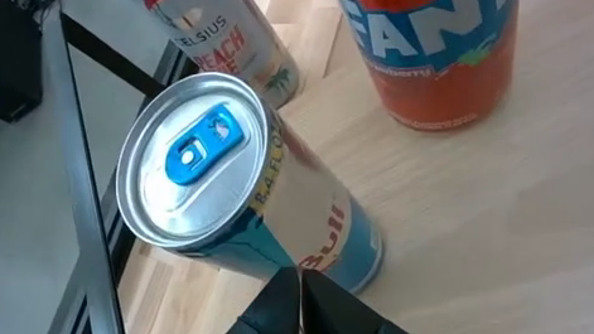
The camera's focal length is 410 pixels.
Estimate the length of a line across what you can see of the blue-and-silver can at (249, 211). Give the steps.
True size ≈ 4.7 cm
Edges: (233, 269), (278, 114)
Size in the image = √((278 − 233)² + (269 − 114)²) = 161 px
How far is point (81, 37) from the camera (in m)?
0.18
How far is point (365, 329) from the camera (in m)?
0.07
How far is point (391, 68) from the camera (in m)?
0.17
